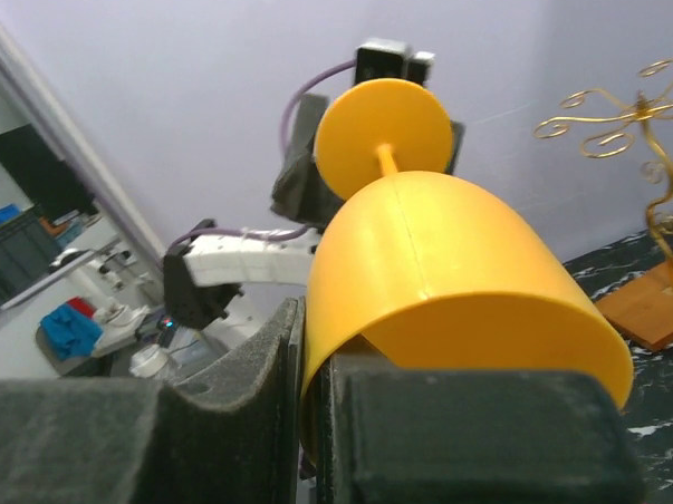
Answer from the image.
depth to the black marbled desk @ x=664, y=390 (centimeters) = 57.3
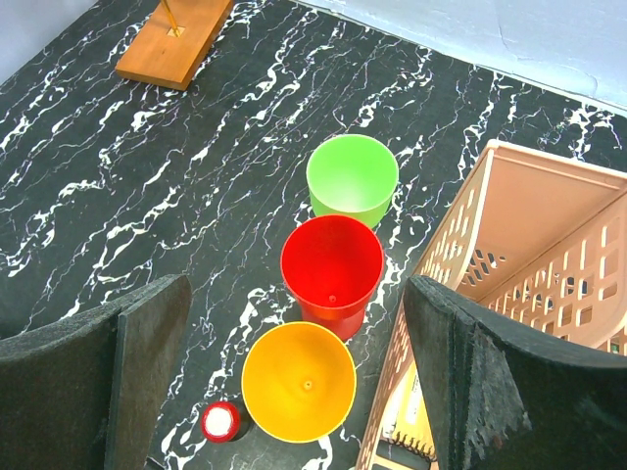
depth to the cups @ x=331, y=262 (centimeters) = 38.7
